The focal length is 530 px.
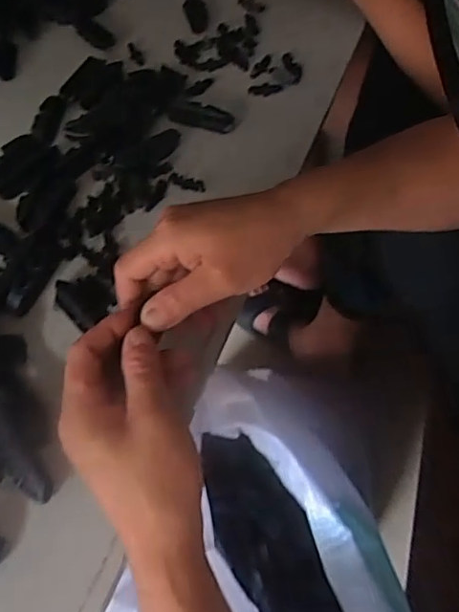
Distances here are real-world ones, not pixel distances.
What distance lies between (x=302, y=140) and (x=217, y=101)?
0.318ft

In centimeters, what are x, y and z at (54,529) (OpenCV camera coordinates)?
(-11.6, 14.2, 36.7)

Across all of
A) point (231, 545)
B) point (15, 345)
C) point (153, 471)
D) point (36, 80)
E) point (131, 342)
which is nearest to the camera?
point (153, 471)

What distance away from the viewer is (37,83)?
0.554m

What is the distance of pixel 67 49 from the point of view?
22.11 inches

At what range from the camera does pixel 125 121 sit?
1.650 ft

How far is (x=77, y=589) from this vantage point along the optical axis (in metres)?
0.359

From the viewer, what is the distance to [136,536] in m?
0.294

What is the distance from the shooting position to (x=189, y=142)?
0.503 metres

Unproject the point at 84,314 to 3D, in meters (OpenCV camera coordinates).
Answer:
(-0.116, 0.004, 0.420)

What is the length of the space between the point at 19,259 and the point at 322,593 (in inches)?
20.04

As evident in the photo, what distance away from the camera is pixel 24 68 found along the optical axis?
55.7 cm

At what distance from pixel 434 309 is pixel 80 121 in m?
0.515

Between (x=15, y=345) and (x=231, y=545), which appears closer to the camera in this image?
(x=15, y=345)

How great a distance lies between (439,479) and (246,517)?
23.6 cm

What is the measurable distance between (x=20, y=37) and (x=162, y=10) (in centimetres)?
17.9

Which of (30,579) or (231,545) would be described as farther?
(231,545)

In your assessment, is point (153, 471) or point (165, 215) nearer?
point (153, 471)

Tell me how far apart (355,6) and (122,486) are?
0.572m

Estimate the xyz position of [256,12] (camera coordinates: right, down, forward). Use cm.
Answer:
(3.4, -35.5, 59.9)

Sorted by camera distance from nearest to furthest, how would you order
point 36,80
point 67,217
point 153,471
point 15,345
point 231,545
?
point 153,471
point 15,345
point 67,217
point 36,80
point 231,545

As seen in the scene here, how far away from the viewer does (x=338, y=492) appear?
1.790ft

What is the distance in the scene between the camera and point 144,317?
0.352m
